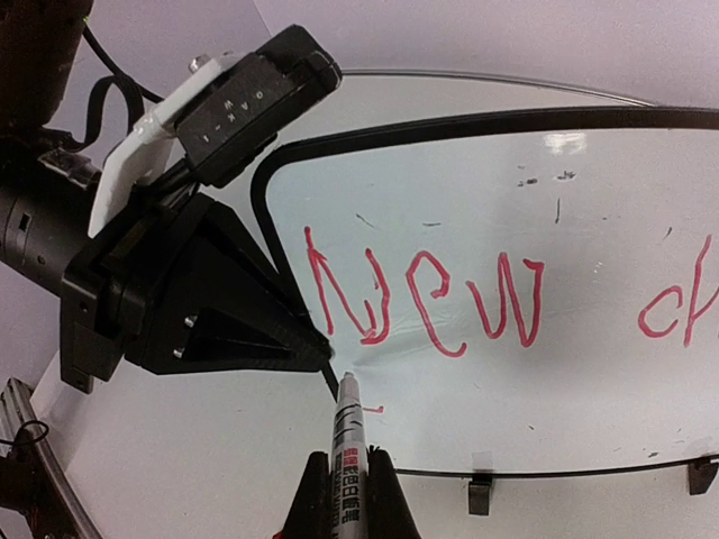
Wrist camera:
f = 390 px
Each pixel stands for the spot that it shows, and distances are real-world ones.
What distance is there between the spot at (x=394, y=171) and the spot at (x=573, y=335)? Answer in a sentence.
The vector from the spot at (x=394, y=171) to the spot at (x=573, y=335) has a length of 3.6 in.

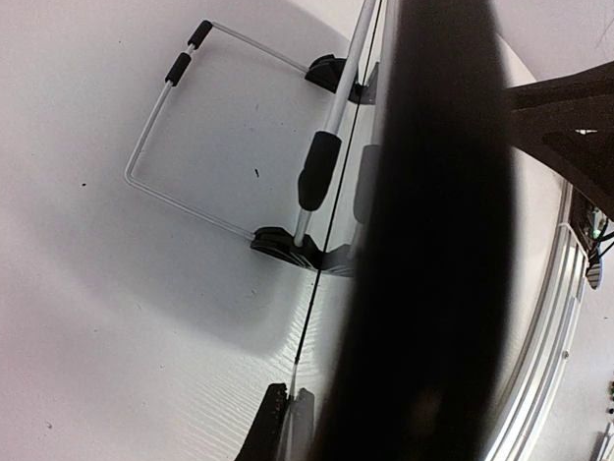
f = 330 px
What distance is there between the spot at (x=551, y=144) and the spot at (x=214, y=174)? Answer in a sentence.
The vector from the spot at (x=551, y=144) to the spot at (x=214, y=174) has a length of 8.0 in.

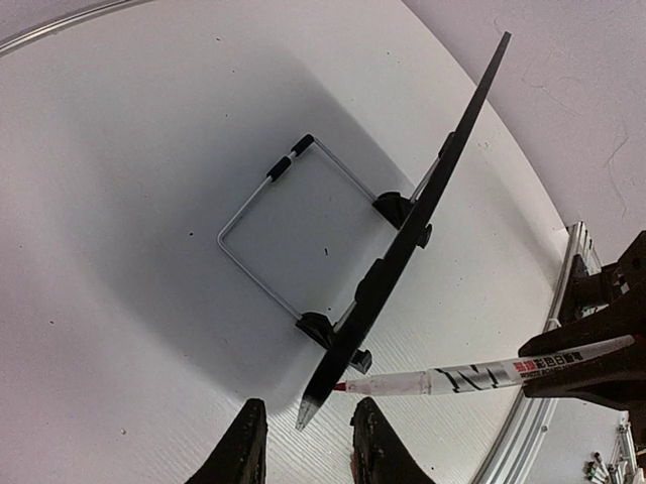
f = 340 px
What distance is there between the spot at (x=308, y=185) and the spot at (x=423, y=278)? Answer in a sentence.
The vector from the spot at (x=308, y=185) to the spot at (x=423, y=278) has a length of 6.5 in.

